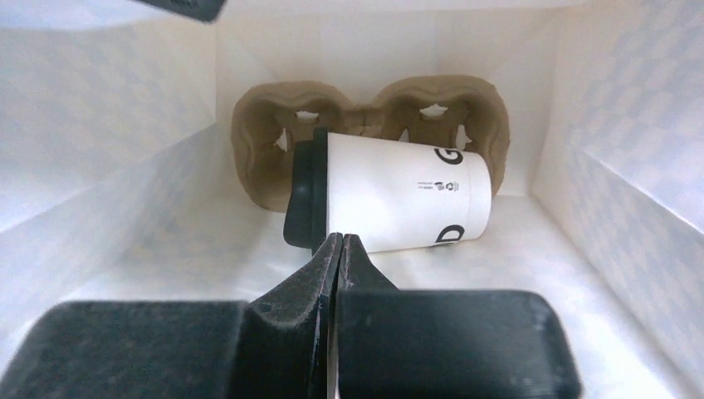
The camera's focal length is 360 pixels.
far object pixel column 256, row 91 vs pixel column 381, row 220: pixel column 256, row 91
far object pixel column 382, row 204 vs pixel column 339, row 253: pixel column 382, row 204
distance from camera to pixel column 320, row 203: 8.1 in
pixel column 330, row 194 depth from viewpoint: 8.1 in
